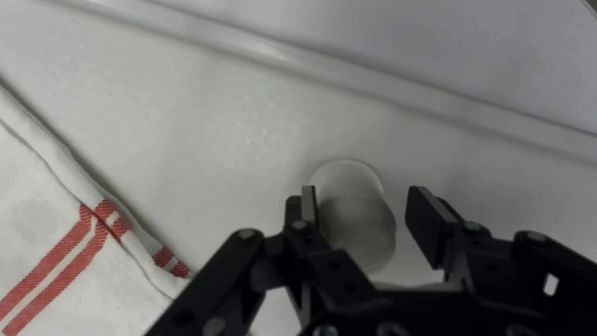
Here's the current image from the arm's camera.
Along the camera's viewing axis, the whitish shaker located at (357, 228) is 6 in out.
The depth at the spot at pixel (144, 203) is 9 in.
The whitish shaker located at (357, 228) and the spot at pixel (309, 170) are 3 in apart.
The straight-line distance between the spot at pixel (434, 272) and the spot at pixel (163, 288) is 7 in.
The spot at pixel (122, 142) lies at roughly 8 in from the camera.
The camera is separated from the spot at pixel (401, 247) by 9 in.
